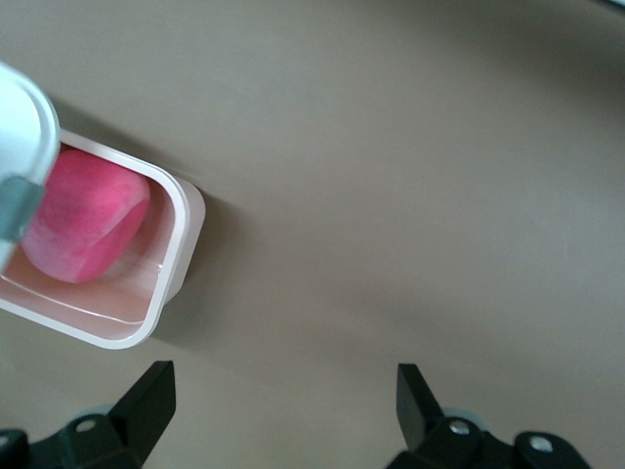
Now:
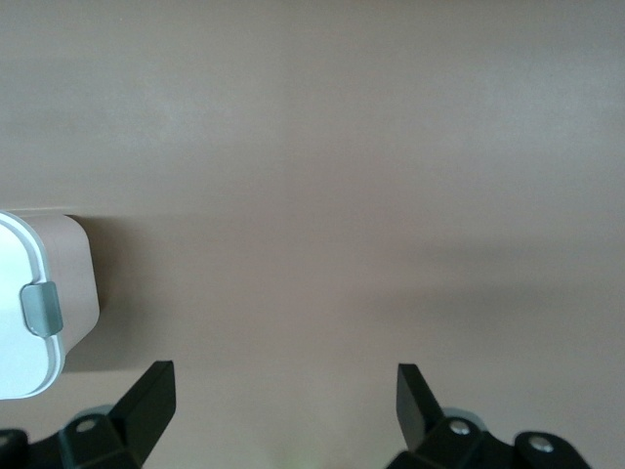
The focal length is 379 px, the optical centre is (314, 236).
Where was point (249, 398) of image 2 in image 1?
[279, 423]
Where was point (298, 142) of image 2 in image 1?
[441, 213]
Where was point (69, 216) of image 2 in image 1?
[198, 188]
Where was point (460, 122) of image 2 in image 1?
[596, 261]
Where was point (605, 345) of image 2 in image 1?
out of view
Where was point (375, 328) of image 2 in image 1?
hidden
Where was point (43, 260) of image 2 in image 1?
[184, 231]
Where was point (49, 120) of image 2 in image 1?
[222, 92]
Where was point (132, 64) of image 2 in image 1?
[324, 77]
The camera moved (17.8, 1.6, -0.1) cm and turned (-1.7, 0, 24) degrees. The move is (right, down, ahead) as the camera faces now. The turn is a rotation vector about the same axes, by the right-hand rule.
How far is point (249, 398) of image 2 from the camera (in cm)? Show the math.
In image 1: (279, 423)
Lens distortion: small
With the camera's turn undone = (279, 423) rotated by (1.7, 0, -24) degrees = (355, 408)
Parallax in x = 355 − 249 = 106 px
Pixels from centre = 355 − 314 = 41 px
Depth = (focal length × move right − pixels from centre × move ahead) / parallax = (379 × 17.8 − 41 × (-0.1)) / 106 = (6746.2 − (-4.1)) / 106 = 6750.3 / 106 = 63.7 cm
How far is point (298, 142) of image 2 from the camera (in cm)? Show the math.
In image 1: (441, 213)
Lens distortion: small
With the camera's turn undone = (441, 213) rotated by (1.7, 0, -24) degrees = (419, 152)
Parallax in x = 419 − 298 = 121 px
Pixels from centre = 419 − 314 = 105 px
Depth = (focal length × move right − pixels from centre × move ahead) / parallax = (379 × 17.8 − 105 × (-0.1)) / 121 = (6746.2 − (-10.5)) / 121 = 6756.7 / 121 = 55.8 cm
